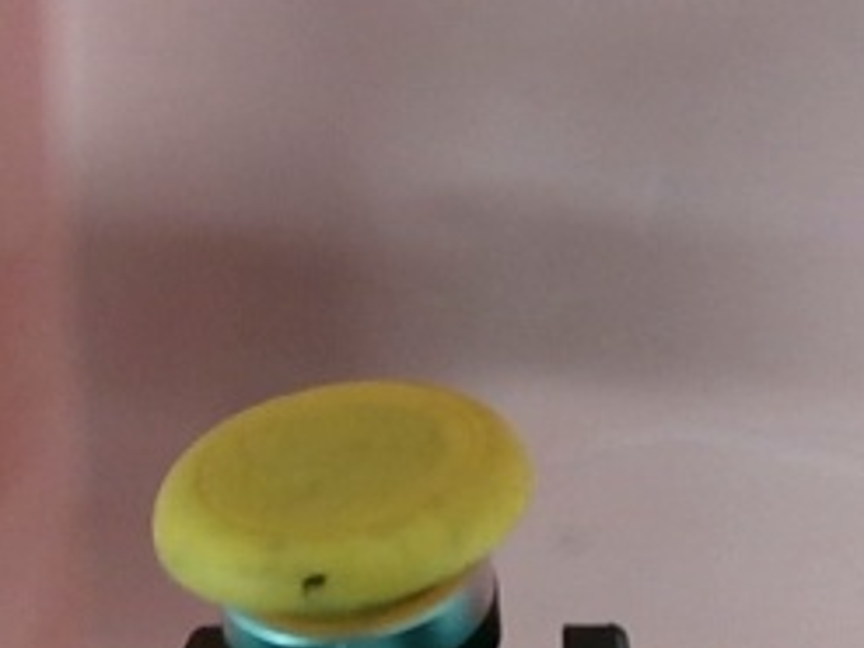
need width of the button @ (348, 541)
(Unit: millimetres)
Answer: 38 mm
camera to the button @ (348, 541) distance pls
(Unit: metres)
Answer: 0.132 m
